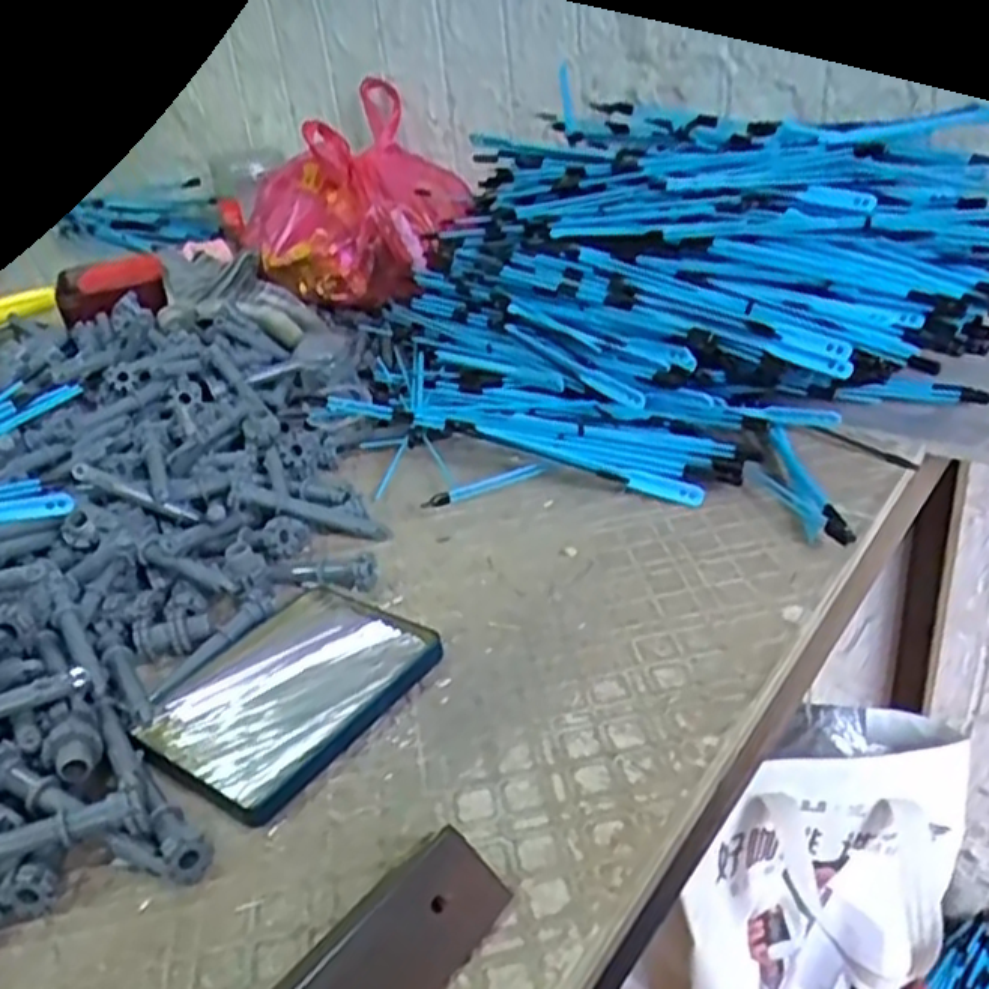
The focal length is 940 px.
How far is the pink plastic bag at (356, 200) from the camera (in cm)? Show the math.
Endpoints: (398, 92), (268, 278)
Physical span ≈ 22.0 cm
Span in pixels = √((398 - 268)² + (278 - 92)²) = 227 px
Distance = focal length × physical span / span in pixels = 940 × 22.0 / 227 = 91.1 cm
